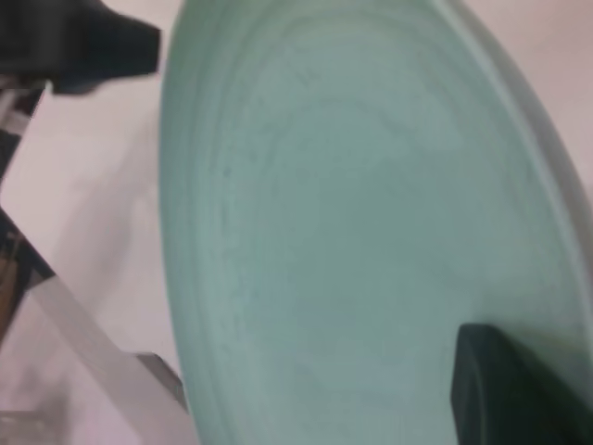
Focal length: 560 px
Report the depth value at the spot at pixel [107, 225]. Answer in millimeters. 579 millimeters
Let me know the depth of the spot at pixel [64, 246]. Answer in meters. 0.624 meters
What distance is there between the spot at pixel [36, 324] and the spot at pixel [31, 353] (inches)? 2.5 inches
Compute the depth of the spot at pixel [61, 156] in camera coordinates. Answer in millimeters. 692 millimeters
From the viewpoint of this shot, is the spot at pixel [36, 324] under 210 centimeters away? yes
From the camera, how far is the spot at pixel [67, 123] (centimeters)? 70.4 centimeters
